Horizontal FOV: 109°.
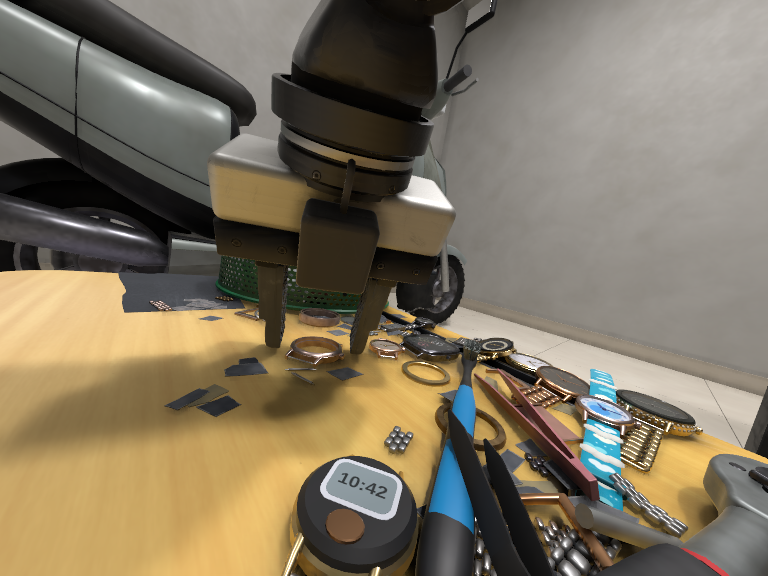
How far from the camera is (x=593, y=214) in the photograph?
1775 mm

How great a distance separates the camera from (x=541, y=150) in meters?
2.004

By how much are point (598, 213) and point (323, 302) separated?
2102mm

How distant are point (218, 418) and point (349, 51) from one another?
0.152 meters

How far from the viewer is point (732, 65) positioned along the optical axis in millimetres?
1388

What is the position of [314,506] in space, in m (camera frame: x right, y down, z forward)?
(-0.020, 0.063, 0.078)

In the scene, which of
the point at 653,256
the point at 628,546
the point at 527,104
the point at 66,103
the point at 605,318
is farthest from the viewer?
the point at 527,104

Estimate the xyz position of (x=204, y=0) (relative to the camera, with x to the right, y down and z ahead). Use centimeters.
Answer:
(-82.8, -132.5, 125.8)

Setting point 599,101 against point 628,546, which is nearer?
point 628,546

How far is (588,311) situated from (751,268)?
68.7 centimetres

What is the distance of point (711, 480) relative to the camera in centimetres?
11.2

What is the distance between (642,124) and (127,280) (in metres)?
2.448

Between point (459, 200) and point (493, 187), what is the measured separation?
313 millimetres

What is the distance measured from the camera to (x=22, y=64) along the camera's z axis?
1.604 ft

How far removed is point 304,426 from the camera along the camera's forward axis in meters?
0.128

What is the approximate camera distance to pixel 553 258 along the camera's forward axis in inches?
75.95

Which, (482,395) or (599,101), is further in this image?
(599,101)

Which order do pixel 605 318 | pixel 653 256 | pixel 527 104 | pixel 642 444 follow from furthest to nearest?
1. pixel 527 104
2. pixel 605 318
3. pixel 653 256
4. pixel 642 444

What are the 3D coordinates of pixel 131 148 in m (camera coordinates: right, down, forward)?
(-0.541, -0.299, 0.585)

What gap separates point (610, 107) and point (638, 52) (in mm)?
303

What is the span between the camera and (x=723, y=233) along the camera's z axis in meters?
1.393

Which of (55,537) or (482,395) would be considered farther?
(482,395)

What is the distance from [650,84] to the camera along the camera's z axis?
1.601 metres
